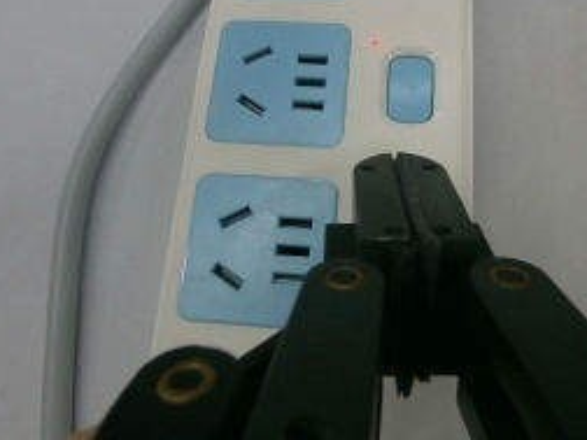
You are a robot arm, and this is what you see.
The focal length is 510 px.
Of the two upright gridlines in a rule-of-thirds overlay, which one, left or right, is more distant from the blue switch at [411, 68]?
left
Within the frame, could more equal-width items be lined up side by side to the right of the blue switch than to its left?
no
